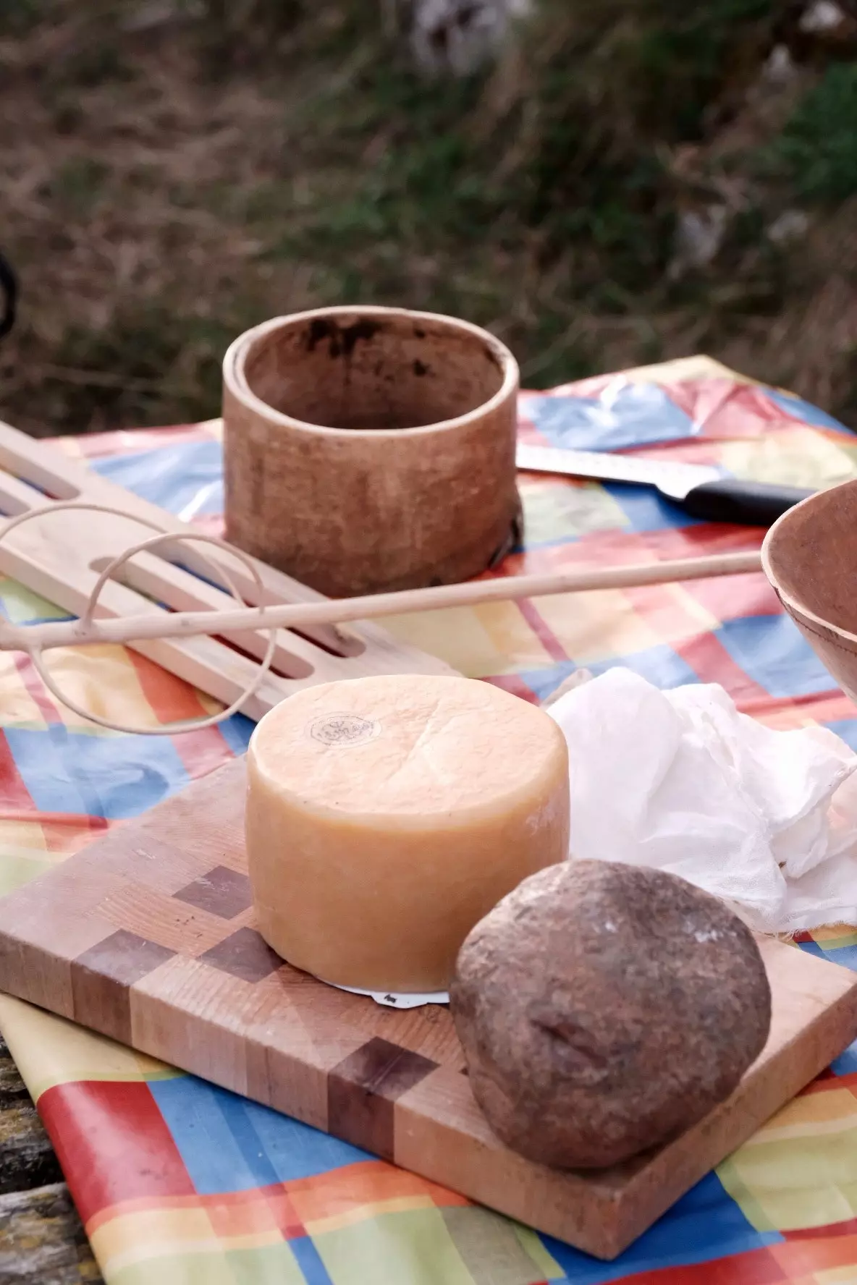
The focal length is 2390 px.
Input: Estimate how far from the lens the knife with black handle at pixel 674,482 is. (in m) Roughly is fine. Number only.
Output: 1.4
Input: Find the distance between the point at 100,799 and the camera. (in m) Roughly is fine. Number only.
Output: 1.1
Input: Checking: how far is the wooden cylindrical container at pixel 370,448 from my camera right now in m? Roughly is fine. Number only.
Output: 1.2
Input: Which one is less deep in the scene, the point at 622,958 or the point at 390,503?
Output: point at 622,958
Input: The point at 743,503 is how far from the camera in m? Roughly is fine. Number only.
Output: 1.4
